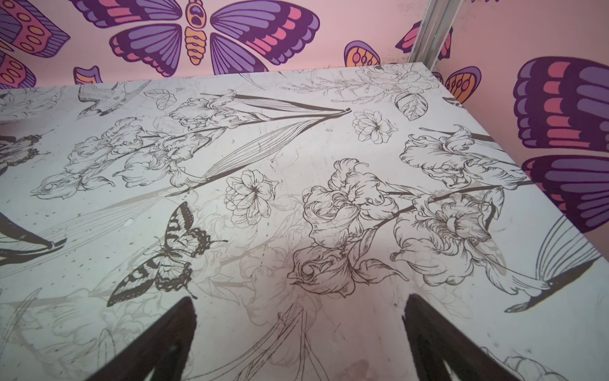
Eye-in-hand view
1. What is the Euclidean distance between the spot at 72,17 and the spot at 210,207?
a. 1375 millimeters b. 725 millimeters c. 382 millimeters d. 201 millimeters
c
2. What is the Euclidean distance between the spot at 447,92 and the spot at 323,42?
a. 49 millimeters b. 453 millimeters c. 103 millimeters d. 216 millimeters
d
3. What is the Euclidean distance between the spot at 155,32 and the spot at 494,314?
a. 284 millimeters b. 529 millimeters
b
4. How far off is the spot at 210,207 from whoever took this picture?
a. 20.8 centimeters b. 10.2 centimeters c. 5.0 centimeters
a
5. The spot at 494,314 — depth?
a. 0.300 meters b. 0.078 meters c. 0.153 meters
c
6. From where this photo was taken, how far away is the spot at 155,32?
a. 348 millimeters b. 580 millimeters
a
